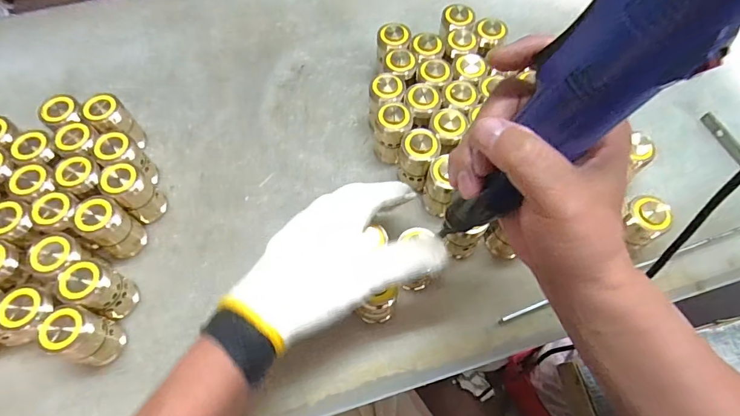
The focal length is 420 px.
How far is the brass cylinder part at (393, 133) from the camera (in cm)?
44.9
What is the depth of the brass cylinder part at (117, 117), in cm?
45.5
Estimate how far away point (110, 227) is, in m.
0.386
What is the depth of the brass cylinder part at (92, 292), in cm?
37.5
